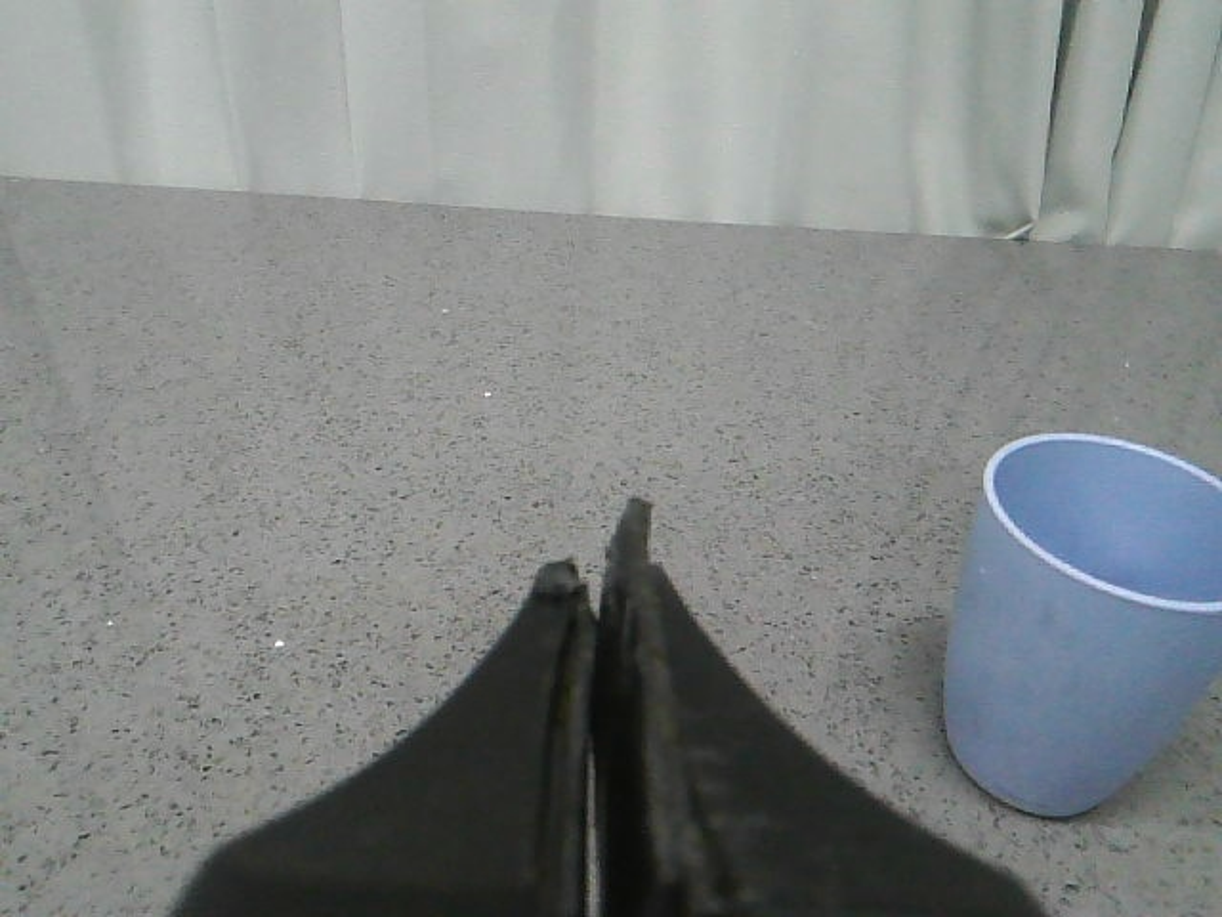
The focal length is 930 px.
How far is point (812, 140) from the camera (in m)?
0.704
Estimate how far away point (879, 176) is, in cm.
71.9
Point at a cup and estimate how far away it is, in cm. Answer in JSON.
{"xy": [1083, 650], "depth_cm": 25.4}
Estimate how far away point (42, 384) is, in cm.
49.3
